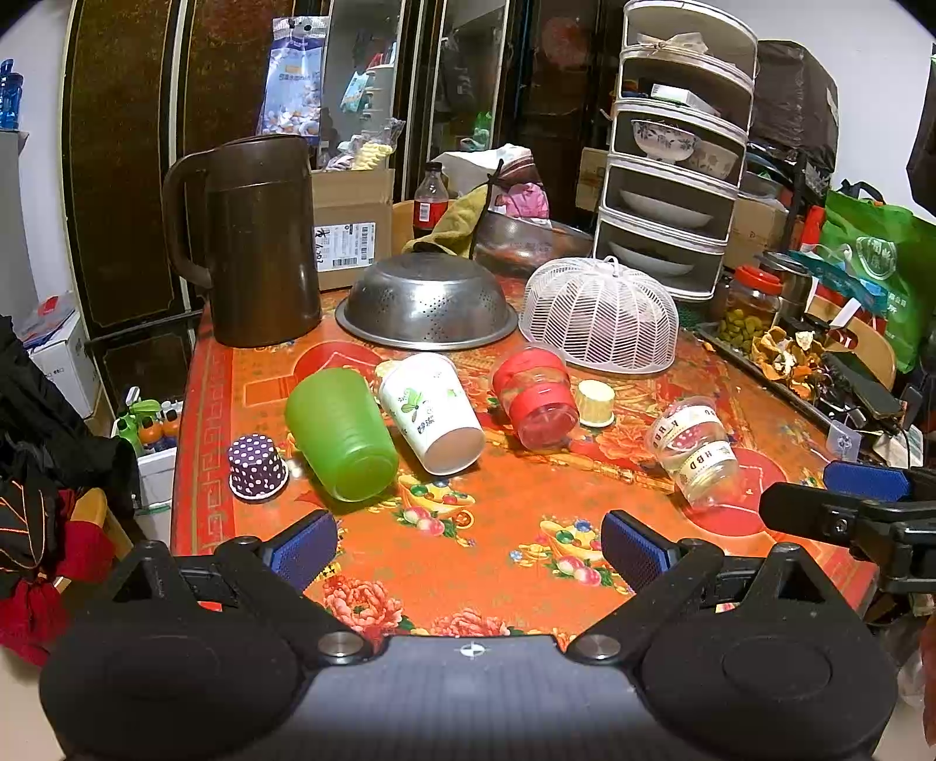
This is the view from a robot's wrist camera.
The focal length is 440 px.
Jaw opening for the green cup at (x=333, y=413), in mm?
approx. 61mm
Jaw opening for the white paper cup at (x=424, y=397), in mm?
approx. 56mm
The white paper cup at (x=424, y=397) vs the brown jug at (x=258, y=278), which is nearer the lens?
the white paper cup
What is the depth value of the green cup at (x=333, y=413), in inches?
approx. 11.5in
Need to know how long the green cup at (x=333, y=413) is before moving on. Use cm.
approx. 9.8cm
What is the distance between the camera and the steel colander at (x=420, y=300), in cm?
approx. 51.5cm
